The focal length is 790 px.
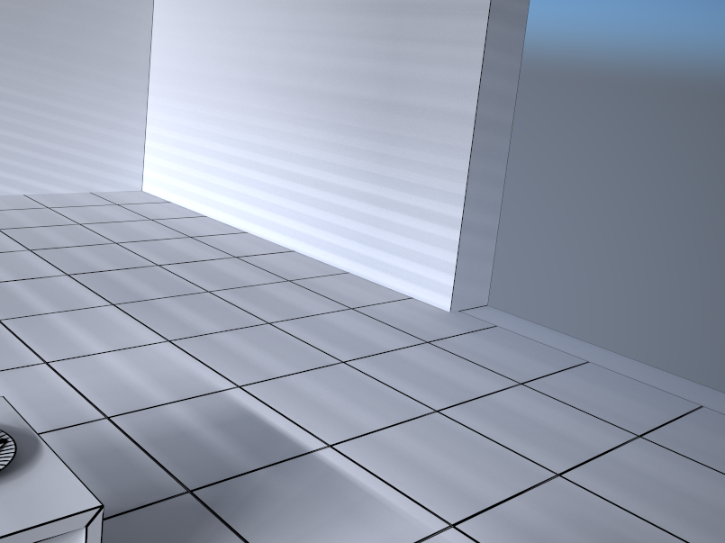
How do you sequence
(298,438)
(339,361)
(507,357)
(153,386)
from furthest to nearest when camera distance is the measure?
(507,357) → (339,361) → (153,386) → (298,438)

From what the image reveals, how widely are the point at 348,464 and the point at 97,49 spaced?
5254 millimetres

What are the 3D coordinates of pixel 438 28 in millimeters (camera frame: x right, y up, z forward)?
(456, 1460, 4670)

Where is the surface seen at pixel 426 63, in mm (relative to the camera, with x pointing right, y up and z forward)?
(392, 1270, 4767)

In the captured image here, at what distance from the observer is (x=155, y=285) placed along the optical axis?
4701 mm

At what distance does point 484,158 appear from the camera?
470 centimetres

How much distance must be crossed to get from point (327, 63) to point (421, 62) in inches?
35.1

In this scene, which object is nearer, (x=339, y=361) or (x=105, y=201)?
(x=339, y=361)

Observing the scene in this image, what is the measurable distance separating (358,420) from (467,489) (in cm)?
59

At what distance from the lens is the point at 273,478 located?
2.79 meters

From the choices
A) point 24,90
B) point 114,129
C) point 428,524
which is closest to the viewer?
point 428,524

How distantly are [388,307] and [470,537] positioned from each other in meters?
2.30

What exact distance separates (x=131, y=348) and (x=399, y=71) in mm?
2404

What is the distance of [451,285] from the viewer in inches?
190

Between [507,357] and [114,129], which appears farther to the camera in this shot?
[114,129]

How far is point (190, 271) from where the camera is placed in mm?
5073

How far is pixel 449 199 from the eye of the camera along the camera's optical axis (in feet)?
15.6

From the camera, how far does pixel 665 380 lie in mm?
4154

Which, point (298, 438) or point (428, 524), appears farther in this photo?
point (298, 438)

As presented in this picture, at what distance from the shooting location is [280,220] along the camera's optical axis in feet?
19.6

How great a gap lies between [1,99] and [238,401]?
442 centimetres

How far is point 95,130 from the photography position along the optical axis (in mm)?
7036

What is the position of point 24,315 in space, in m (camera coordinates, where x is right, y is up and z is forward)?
(-1.70, -0.22, 3.99)
